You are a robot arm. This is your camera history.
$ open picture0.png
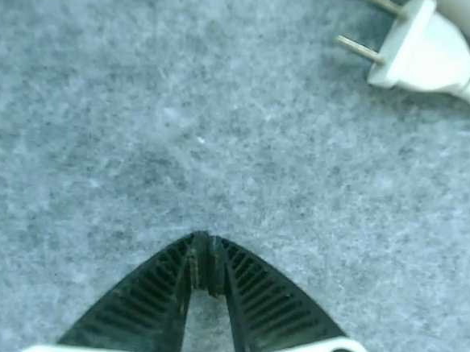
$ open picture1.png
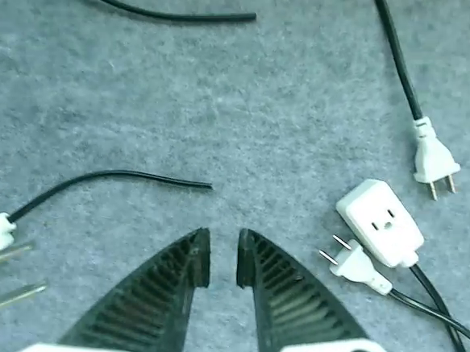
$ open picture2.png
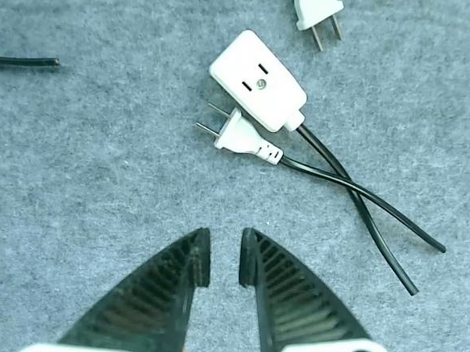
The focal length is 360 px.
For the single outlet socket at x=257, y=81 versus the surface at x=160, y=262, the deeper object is the single outlet socket at x=257, y=81.
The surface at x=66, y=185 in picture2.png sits 21.5 centimetres from the camera.
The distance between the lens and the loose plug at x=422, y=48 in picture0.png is 9.3 centimetres.
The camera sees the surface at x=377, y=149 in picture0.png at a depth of 11.1 centimetres.
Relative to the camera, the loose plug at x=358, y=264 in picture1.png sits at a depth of 22.2 centimetres.
